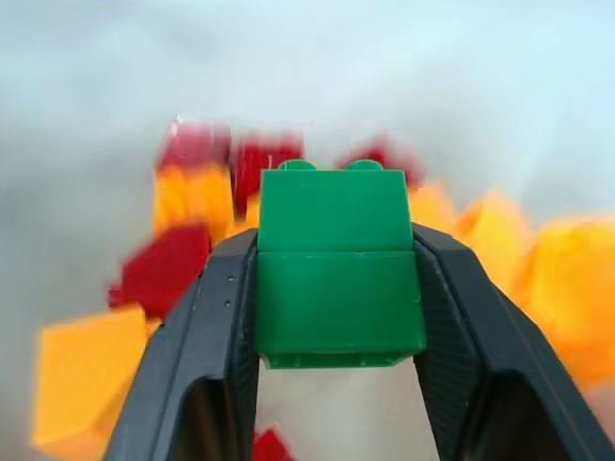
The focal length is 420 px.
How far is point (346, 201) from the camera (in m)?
0.090
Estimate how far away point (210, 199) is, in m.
0.162
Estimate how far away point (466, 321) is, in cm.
6.4
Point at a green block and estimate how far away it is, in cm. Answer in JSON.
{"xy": [336, 263], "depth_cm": 8.3}
